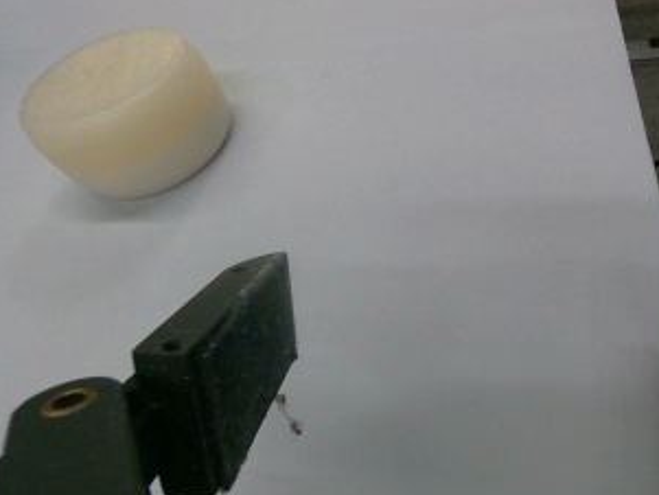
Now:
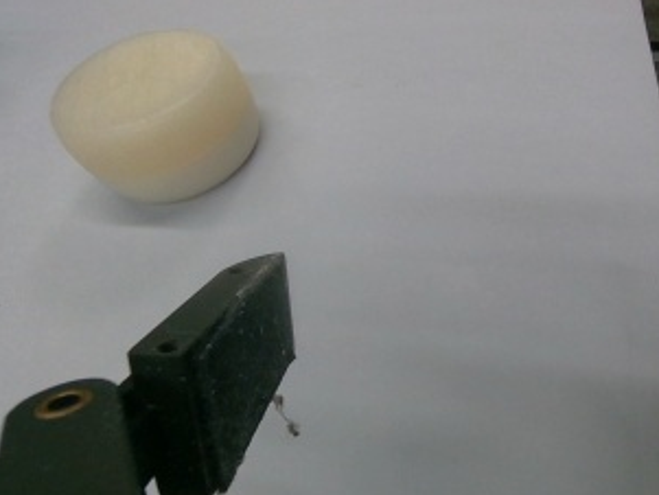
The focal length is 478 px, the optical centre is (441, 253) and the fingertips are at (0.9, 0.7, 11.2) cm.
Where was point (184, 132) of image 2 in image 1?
[148, 123]
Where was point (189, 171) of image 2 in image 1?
[155, 164]
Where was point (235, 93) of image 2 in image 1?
[199, 83]
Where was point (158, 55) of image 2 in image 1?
[124, 52]
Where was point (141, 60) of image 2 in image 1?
[107, 57]
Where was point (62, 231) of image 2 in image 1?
[40, 230]
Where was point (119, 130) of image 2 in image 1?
[82, 123]
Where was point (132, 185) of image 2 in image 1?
[101, 180]
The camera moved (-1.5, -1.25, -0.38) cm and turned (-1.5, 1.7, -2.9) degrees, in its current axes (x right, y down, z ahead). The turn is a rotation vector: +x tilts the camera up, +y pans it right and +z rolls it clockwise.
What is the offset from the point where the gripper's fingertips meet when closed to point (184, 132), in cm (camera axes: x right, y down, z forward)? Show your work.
Match in image 1: (148, 123)
Lens distortion: small
Corrected for the turn = (148, 123) rotated by (1.5, -1.7, 2.9) degrees = (133, 91)
Shift in x = 133 − 184 = -51 px
Pixels from centre = 133 − 441 = -308 px
Depth = (focal length × move right − pixels from centre × move ahead) / shift = (478 × (-1.5) − (-308) × (-0.38)) / (-51) = (-717 − 117.04) / (-51) = -834.04 / (-51) = 16.4 cm
Right of the camera = (x − centre x) × depth / focal length = (184 − 441) × 16.4 / 478 = -8.8 cm
Down from the camera = (y − centre y) × depth / focal length = (132 − 253) × 16.4 / 478 = -4.2 cm
From the fingertips = (right, down, depth) − fingertips = (-8.8, -4.2, 16.4) − (0.9, 0.7, 11.2) = (-9.7, -4.9, 5.2) cm
Would the fingertips close on that exact spot? no
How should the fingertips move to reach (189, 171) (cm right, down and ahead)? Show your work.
Match in image 1: (155, 164)
Lens distortion: small
Corrected for the turn = (155, 164) rotated by (1.5, -1.7, 2.9) degrees = (139, 134)
Shift in x = 139 − 189 = -50 px
Pixels from centre = 139 − 441 = -302 px
Depth = (focal length × move right − pixels from centre × move ahead) / shift = (478 × (-1.5) − (-302) × (-0.38)) / (-50) = (-717 − 114.76) / (-50) = -831.76 / (-50) = 16.6 cm
Right of the camera = (x − centre x) × depth / focal length = (189 − 441) × 16.6 / 478 = -8.8 cm
Down from the camera = (y − centre y) × depth / focal length = (171 − 253) × 16.6 / 478 = -2.8 cm
From the fingertips = (right, down, depth) − fingertips = (-8.8, -2.8, 16.6) − (0.9, 0.7, 11.2) = (-9.7, -3.5, 5.4) cm
Would the fingertips close on that exact spot? no
